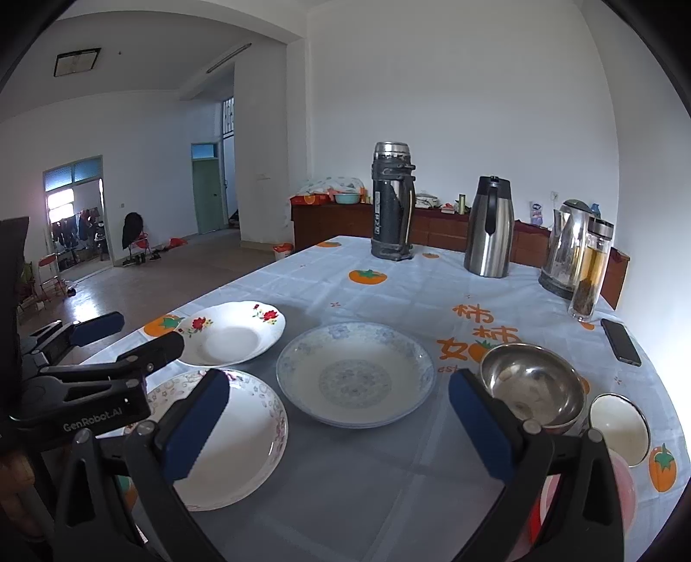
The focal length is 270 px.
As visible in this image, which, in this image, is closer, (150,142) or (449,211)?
(449,211)

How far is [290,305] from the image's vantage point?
1.587ft

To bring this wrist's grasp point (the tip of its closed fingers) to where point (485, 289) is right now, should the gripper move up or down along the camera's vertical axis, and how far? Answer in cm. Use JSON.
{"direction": "up", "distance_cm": 5.0}

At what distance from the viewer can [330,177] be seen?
2.921 m

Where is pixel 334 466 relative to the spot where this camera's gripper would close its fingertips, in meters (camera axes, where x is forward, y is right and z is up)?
(0.067, -0.004, -0.112)

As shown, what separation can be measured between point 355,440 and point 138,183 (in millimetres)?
5729

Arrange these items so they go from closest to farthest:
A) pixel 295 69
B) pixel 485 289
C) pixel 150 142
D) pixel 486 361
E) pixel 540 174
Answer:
pixel 486 361, pixel 485 289, pixel 540 174, pixel 295 69, pixel 150 142

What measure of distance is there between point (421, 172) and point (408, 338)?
2.600 m

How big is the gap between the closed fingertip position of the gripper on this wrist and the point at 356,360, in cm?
20.6

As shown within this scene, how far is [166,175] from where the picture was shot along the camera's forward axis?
4.252 m

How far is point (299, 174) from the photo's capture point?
3.136 m

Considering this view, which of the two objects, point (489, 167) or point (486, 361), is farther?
point (489, 167)

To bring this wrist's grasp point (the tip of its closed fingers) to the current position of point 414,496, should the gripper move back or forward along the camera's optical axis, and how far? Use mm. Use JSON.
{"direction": "forward", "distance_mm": 34}

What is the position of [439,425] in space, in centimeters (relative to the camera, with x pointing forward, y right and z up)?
(23.1, 10.3, -13.0)

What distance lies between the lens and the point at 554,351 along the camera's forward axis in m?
0.309

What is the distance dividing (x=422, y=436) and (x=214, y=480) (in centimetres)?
19.6

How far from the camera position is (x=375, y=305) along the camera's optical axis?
1.566ft

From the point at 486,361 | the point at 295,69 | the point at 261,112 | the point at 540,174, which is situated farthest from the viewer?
the point at 261,112

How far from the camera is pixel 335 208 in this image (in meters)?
2.629

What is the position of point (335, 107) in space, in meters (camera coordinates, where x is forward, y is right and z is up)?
(2.585, -0.022, 2.249)

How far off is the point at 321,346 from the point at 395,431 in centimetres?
15.2

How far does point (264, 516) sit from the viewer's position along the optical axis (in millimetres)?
148

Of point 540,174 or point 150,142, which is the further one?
point 150,142

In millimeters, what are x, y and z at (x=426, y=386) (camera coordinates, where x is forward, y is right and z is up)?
(254, 93, -94)

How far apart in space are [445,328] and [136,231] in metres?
5.322

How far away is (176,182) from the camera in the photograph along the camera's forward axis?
4560 mm

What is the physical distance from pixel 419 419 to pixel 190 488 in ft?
0.754
